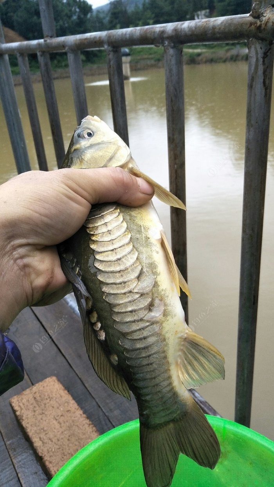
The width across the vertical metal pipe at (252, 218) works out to 1.4 inches.
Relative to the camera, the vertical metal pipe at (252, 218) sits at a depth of 42.2 inches.
